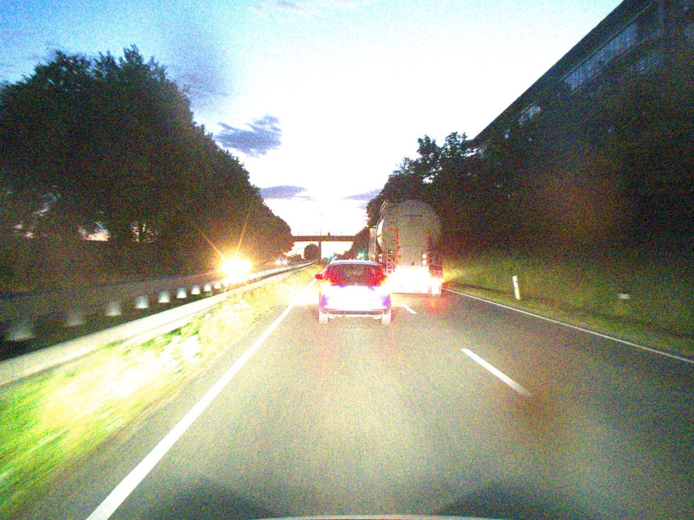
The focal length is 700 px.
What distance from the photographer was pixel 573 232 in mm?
46954

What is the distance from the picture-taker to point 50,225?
4111cm

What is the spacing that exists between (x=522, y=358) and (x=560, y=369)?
1.19 metres

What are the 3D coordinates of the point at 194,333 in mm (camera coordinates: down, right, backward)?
(1061, -2321, -10709)

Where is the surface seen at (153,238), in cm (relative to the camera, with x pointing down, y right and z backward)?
(-193, -1825, -6619)

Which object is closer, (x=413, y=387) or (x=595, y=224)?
(x=413, y=387)

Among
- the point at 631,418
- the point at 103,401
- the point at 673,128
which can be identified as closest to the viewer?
the point at 103,401

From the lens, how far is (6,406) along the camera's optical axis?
5135 millimetres

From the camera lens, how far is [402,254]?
27.7m

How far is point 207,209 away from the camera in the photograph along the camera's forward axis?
7394 centimetres

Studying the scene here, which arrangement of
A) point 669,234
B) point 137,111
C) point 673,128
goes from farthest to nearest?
1. point 137,111
2. point 669,234
3. point 673,128

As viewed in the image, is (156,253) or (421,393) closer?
(421,393)

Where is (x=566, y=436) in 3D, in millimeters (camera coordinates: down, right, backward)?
(1492, 1947, -6207)

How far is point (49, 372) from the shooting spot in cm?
590

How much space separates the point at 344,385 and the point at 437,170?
187ft

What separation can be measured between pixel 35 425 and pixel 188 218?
65.9 metres

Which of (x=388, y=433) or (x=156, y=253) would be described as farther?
(x=156, y=253)

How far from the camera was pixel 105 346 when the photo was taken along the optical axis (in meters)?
7.34

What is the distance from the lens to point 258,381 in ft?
28.7

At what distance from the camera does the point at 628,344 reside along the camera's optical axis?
43.1ft

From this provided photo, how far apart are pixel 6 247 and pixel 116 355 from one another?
2972cm

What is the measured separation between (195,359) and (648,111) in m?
29.6

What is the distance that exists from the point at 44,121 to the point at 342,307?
2515cm
